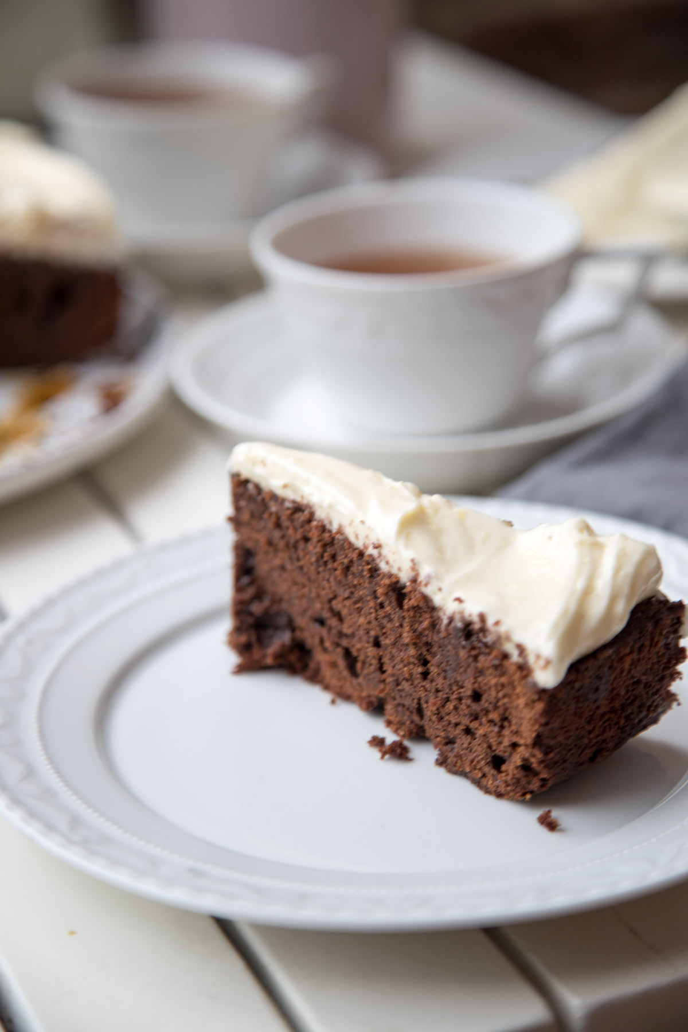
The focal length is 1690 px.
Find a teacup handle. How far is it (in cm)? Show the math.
Location: (624, 298)
Edges: (548, 356), (652, 246)
Size in the image = sqrt((652 - 548)^2 + (356 - 246)^2) = 151 px
Actual size ≈ 4.4 cm
Distance = focal length * actual size / size in the image = 1690 * 4.4 / 151 = 49.2 cm
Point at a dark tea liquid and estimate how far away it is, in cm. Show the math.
Location: (170, 92)
Edges: (73, 86), (265, 100)
Size in the image = sqrt((265 - 73)^2 + (100 - 86)^2) = 193 px
Actual size ≈ 7.2 cm
Distance = focal length * actual size / size in the image = 1690 * 7.2 / 193 = 63.0 cm
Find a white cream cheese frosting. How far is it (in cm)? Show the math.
Location: (473, 557)
Edges: (232, 455), (625, 619)
Size in the image = sqrt((625 - 232)^2 + (619 - 455)^2) = 426 px
Actual size ≈ 8.9 cm
Distance = focal length * actual size / size in the image = 1690 * 8.9 / 426 = 35.3 cm
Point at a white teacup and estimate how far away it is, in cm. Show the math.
Location: (418, 315)
Edges: (272, 290), (554, 299)
Size in the image = sqrt((554 - 272)^2 + (299 - 290)^2) = 282 px
Actual size ≈ 7.7 cm
Distance = focal length * actual size / size in the image = 1690 * 7.7 / 282 = 46.1 cm
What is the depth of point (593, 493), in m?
0.427
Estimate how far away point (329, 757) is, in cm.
36.7
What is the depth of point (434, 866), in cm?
33.9
